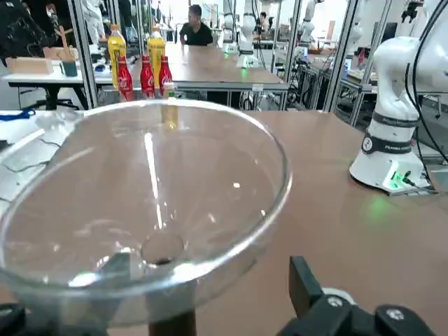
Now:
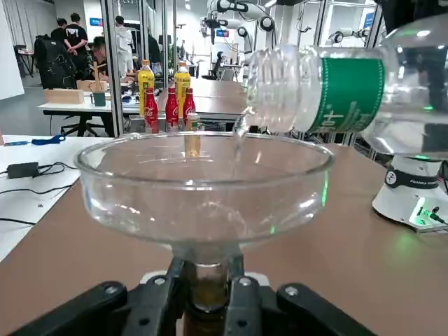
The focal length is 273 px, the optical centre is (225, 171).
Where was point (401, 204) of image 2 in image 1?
[376, 169]
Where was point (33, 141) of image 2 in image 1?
[0, 117]
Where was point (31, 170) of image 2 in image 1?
out of view
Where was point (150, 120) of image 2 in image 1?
[125, 91]
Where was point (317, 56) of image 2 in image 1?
moved
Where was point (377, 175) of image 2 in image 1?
[355, 141]
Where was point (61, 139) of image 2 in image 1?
[30, 114]
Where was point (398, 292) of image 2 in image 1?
[369, 252]
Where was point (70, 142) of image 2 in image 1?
[40, 117]
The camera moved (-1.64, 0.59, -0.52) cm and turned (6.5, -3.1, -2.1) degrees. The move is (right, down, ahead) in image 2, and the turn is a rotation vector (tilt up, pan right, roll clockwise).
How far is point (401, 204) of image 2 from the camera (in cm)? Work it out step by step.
In image 1: (376, 169)
Lens distortion: small
With the camera's turn undone = (376, 169) rotated by (-6.5, 3.1, 2.1) degrees = (396, 207)
Parallax in x = 396 − 401 = -5 px, too small to triangulate
Depth ≈ 75.2 cm
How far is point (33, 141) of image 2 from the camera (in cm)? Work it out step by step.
In image 1: (0, 117)
Lens distortion: small
With the camera's turn undone = (0, 117) rotated by (-6.5, 3.1, 2.1) degrees = (29, 143)
Parallax in x = 29 − 33 = -4 px, too small to triangulate
Depth ≈ 120.4 cm
